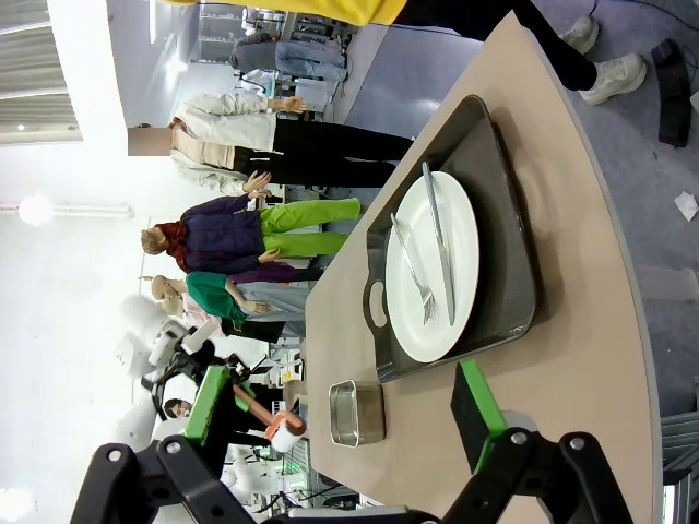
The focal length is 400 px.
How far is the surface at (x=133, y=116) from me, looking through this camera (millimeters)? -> 4141 mm, roughly.
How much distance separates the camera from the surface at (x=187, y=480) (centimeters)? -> It's about 8.0 cm away.
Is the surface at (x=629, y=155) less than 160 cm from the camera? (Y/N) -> Y
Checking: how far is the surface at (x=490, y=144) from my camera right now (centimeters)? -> Depth: 42.8 cm.
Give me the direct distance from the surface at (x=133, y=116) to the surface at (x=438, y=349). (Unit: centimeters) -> Just about 500.6 cm.
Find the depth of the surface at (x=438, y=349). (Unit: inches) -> Looks like 19.2 in.
